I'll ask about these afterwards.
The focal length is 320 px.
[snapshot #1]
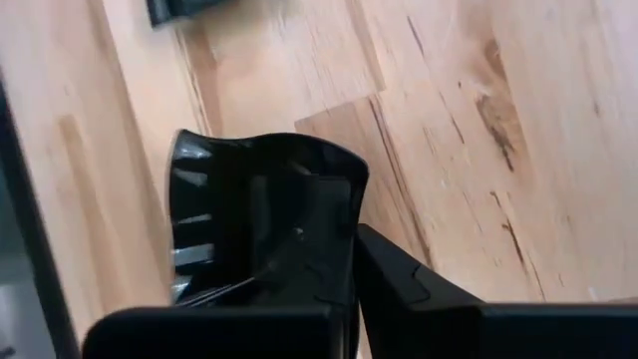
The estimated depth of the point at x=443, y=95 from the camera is 13.2 cm.
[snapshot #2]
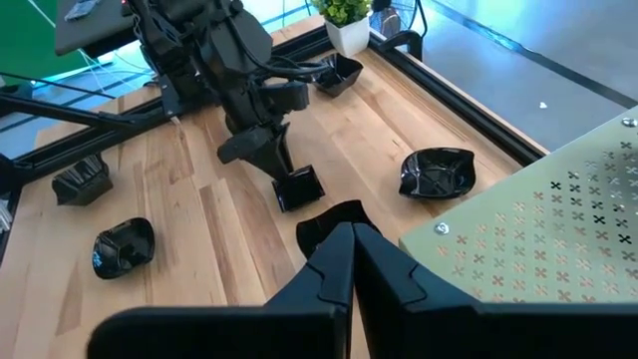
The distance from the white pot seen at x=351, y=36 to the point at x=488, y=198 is 49.8 cm.
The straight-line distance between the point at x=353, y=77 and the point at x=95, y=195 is 48.6 cm.
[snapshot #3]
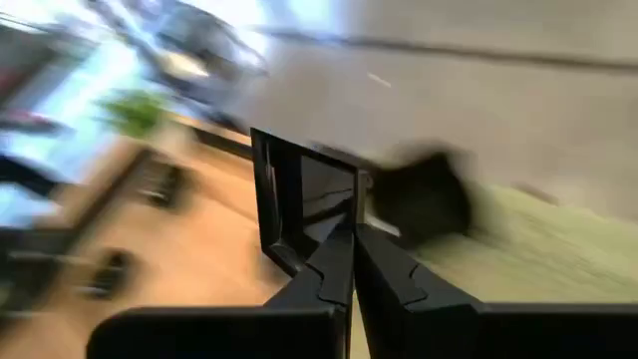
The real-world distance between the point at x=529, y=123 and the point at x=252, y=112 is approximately 145.0 cm.
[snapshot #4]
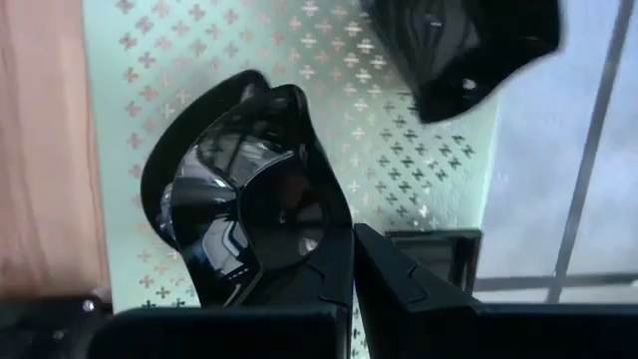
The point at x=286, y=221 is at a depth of 12.5 cm.
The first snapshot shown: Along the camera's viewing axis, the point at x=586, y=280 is 12.1 cm out.
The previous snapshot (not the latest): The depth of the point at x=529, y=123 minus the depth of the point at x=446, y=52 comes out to -36.2 cm.
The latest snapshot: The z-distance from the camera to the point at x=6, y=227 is 29.4 cm.
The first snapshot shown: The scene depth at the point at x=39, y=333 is 21.4 cm.
